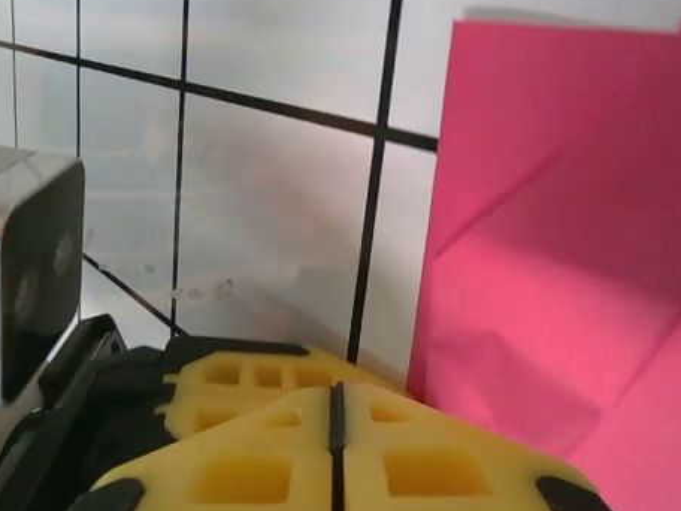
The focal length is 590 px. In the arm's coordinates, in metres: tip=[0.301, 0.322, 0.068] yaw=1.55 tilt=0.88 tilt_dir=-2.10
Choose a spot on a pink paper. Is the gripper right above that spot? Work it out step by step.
Pink paper: at (613, 293)
Going straight down, the gripper lands at: (520, 336)
Error right in the picture ≈ 0.020 m
Error up in the picture ≈ 0.013 m
Picture right, in the arm's axes = (cos(yaw), sin(yaw)) = (cos(1.55), sin(1.55)) = (0.021, 1.000)
Picture up, in the arm's axes = (-sin(yaw), cos(yaw)) = (-1.000, 0.021)
Move = error right * picture right + error up * picture up = 0.020 * (0.021, 1.000) + 0.013 * (-1.000, 0.021) = (-0.013, 0.020) m
New position = tip + move = (0.301, 0.322) + (-0.013, 0.020) = (0.288, 0.342) m
Distance to move = sqrt((-0.013)^2 + 0.020^2) = 0.024 m
Lined up (within 0.02 m)? 0.024 >= 0.02, so no
